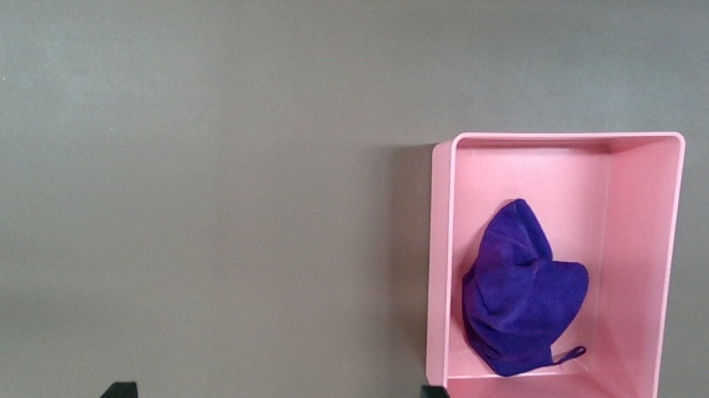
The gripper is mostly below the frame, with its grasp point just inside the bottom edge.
<question>How far should the end effector advance along its axis to be level with the purple cloth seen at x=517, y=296 in centimeters? Just the number.</question>
<answer>37.2</answer>
<question>Should the jaws be shifted right to match up with the purple cloth? (Y/N)</question>
<answer>Y.</answer>
<question>Going 72 cm along the direction the fingers point: short of the pink bin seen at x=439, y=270 still? (Y/N)</question>
<answer>N.</answer>
